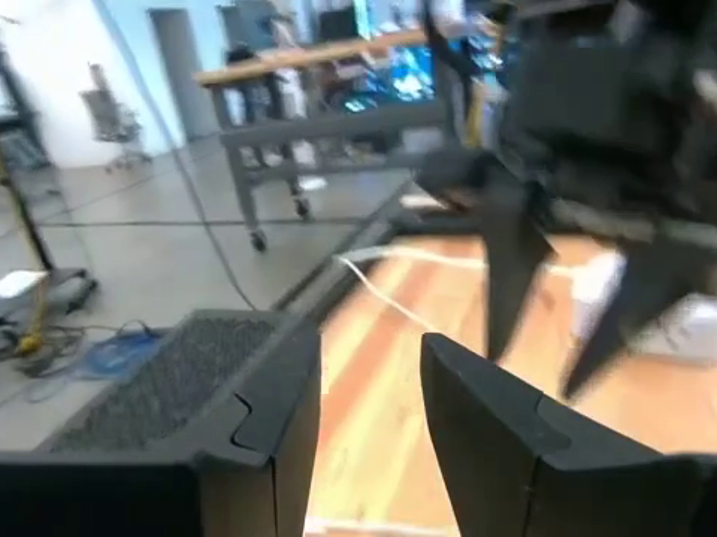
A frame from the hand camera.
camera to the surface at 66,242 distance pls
364.6 centimeters
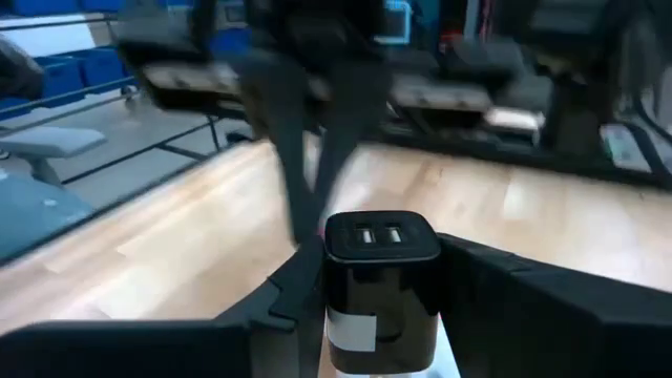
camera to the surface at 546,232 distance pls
26.0 centimeters
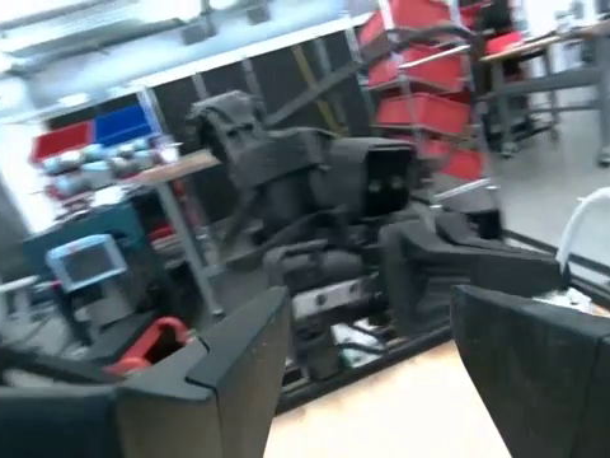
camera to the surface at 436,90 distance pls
281.5 centimeters
